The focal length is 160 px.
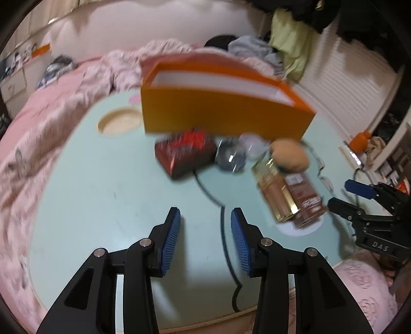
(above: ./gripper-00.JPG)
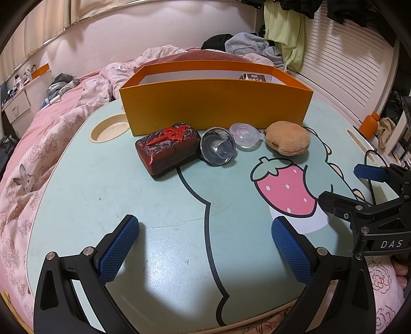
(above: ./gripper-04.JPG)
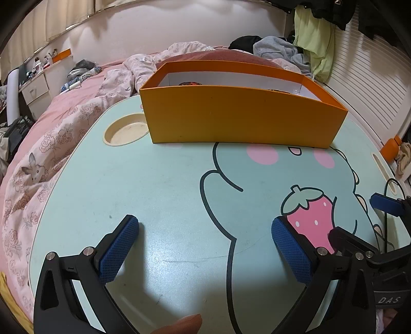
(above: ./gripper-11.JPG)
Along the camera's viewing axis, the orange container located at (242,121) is 14.6 centimetres out.
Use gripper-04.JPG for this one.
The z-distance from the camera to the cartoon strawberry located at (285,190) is 13.4 centimetres.
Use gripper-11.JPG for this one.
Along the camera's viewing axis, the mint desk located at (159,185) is 13.7 centimetres out.
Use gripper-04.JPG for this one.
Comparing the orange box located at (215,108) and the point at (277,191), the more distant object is the orange box located at (215,108).
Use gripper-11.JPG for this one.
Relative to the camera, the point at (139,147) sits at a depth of 17.1 centimetres.
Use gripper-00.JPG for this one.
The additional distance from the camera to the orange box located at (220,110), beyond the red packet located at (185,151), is 3.0 centimetres.
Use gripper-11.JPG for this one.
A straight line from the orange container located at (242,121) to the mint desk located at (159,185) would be 9.9 centimetres long.
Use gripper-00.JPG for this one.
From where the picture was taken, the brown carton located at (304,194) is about 13.8 centimetres away.
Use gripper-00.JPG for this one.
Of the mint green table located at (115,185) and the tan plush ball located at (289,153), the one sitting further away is the tan plush ball.
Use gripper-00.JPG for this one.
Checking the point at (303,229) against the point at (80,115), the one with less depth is the point at (303,229).
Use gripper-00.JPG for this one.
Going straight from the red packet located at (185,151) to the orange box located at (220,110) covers 7.1 centimetres.
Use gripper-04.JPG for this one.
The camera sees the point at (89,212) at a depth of 11.5 centimetres.
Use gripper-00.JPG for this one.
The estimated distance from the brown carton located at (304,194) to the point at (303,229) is 3.7 centimetres.
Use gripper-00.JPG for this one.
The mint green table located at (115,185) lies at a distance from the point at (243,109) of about 16.4 centimetres.
